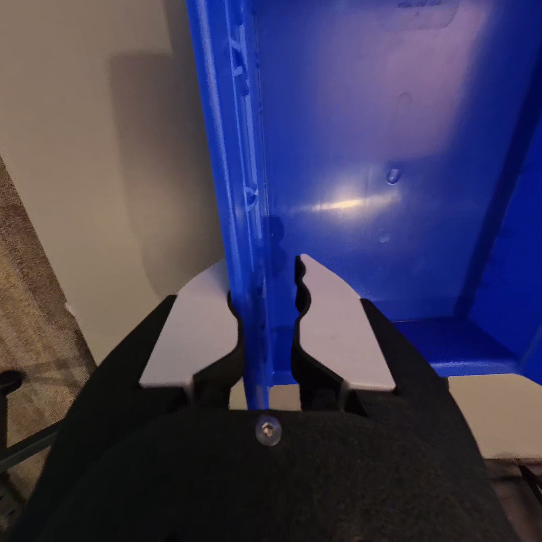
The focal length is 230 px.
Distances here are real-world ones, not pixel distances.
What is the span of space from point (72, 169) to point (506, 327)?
346mm

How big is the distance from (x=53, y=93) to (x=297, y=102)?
0.153m

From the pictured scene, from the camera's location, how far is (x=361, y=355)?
7.1 centimetres

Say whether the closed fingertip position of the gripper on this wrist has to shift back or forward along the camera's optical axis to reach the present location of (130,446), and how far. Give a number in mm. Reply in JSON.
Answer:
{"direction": "back", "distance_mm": 98}

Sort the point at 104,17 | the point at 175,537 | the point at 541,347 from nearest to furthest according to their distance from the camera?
1. the point at 175,537
2. the point at 104,17
3. the point at 541,347

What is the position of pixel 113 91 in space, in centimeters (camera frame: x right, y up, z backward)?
(-9.8, 11.2, -14.2)

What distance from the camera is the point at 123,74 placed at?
13.9cm

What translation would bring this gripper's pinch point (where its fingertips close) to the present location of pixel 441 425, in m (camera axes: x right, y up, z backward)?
(0.042, -0.045, 0.090)

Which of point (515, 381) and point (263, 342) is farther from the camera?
point (515, 381)

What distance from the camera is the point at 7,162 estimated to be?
15.8 centimetres

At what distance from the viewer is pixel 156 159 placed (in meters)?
0.158

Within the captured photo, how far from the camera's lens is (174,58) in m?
0.136

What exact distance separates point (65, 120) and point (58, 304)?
125.0 centimetres

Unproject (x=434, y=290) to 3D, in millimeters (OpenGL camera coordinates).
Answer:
(144, -17, -199)

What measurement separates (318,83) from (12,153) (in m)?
0.210

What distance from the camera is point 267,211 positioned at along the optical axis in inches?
6.67

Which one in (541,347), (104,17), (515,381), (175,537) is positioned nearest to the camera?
(175,537)

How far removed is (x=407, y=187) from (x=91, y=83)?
218 mm

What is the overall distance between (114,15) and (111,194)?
3.94 inches

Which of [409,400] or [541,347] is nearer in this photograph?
[409,400]

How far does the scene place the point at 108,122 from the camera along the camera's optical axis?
148 mm

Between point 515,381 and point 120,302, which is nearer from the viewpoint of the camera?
point 120,302

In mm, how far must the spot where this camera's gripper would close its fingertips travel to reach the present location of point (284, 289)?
60

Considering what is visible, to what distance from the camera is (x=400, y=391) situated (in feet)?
0.202

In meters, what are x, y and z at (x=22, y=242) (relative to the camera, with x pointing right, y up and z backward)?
(-1.006, 0.117, -0.919)

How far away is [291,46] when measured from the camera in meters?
0.132

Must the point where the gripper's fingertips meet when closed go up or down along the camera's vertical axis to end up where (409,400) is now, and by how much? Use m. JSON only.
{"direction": "down", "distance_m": 0.042}
